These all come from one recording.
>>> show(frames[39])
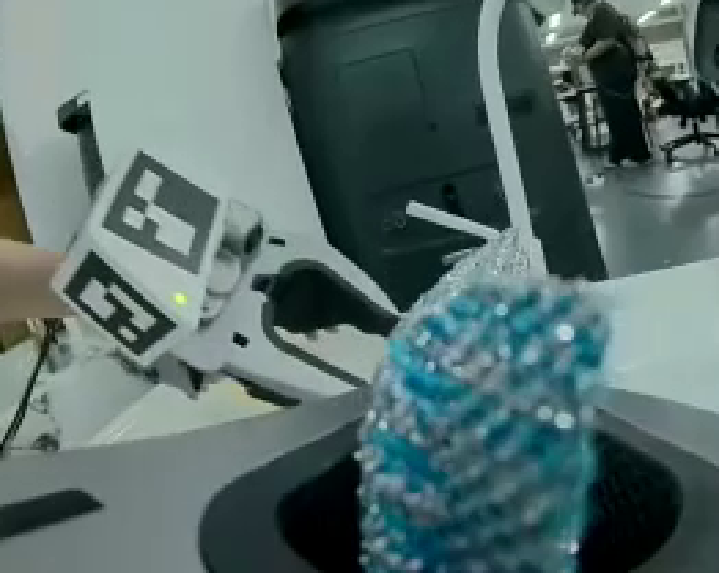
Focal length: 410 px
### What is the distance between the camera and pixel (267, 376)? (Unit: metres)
0.239

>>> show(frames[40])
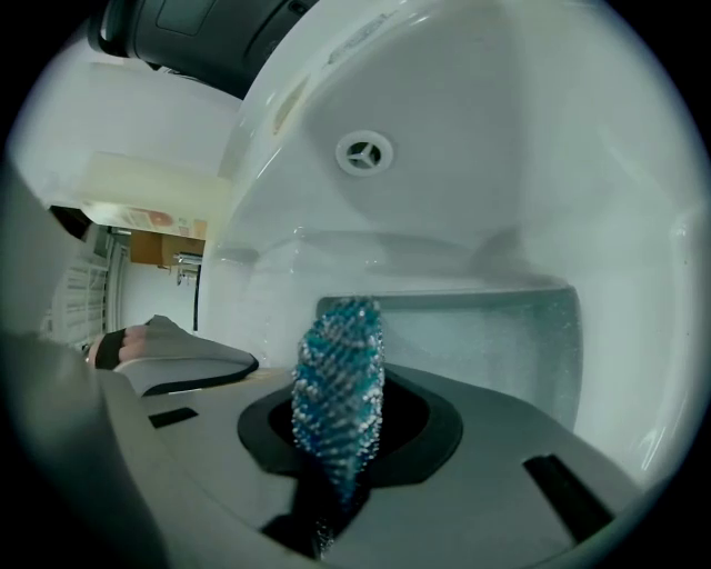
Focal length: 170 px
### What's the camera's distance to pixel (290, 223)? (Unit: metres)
0.137

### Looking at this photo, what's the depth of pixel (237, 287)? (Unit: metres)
0.241

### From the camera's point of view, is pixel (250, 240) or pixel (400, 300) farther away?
pixel (250, 240)

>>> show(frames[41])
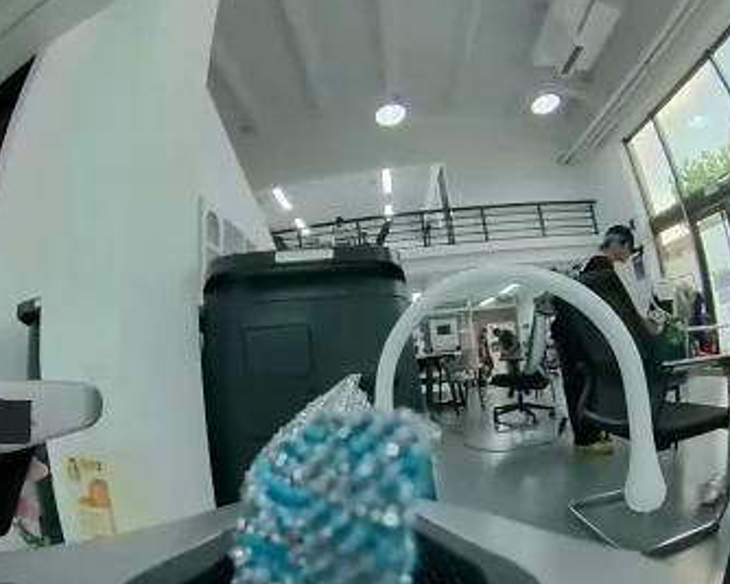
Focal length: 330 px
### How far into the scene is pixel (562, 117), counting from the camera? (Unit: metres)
5.306

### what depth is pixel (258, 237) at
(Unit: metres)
3.419

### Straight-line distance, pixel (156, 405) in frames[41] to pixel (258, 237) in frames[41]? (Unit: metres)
3.127

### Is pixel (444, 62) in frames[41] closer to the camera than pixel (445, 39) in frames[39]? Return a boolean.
False

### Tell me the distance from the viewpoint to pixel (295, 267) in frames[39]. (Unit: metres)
0.283

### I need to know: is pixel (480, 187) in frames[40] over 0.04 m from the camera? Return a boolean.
True

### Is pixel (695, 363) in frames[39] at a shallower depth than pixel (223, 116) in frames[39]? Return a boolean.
True

